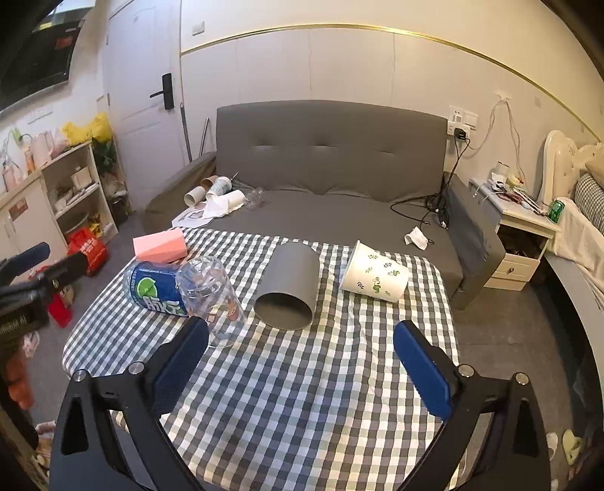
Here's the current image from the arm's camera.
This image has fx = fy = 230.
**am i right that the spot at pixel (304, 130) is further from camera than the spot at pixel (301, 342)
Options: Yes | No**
Yes

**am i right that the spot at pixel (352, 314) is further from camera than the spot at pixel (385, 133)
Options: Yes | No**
No

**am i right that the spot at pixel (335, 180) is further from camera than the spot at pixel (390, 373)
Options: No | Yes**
Yes

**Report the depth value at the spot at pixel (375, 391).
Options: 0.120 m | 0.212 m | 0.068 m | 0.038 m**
0.212 m

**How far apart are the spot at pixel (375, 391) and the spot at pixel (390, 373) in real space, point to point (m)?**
0.030 m

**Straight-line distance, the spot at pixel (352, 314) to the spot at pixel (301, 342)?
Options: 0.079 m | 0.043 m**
0.079 m

